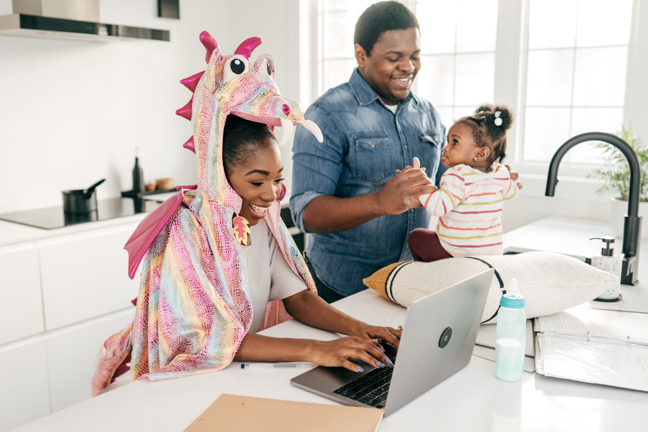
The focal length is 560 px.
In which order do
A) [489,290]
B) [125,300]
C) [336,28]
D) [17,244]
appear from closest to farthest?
1. [489,290]
2. [17,244]
3. [125,300]
4. [336,28]

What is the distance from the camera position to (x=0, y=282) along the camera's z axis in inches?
84.1

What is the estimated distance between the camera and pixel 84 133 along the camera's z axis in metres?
2.92

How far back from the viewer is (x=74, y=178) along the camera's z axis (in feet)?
9.54

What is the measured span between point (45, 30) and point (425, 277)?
75.6 inches

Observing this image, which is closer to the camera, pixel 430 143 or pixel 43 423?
pixel 43 423

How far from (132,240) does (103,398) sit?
339mm

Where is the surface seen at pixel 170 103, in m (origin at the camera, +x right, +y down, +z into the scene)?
(-0.91, -0.67, 3.33)

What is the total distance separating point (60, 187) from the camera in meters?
2.86

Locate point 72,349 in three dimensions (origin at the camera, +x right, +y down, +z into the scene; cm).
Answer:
(-108, 58, 242)

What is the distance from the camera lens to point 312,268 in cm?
197

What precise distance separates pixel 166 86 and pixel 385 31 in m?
1.97

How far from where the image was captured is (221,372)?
1.09 m

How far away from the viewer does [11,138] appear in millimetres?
2631

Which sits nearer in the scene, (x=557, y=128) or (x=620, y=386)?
(x=620, y=386)

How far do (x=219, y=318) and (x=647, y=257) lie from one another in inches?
60.9

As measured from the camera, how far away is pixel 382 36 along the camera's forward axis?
66.5 inches

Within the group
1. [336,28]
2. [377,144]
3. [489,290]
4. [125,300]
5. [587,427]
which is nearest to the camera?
[587,427]

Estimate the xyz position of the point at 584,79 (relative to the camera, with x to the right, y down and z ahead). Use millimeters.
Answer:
(1207, -634, 2605)

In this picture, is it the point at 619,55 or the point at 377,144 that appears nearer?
the point at 377,144

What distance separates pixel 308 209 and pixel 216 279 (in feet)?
1.91

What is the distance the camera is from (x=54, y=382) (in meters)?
2.35

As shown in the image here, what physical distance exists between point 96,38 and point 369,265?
179cm
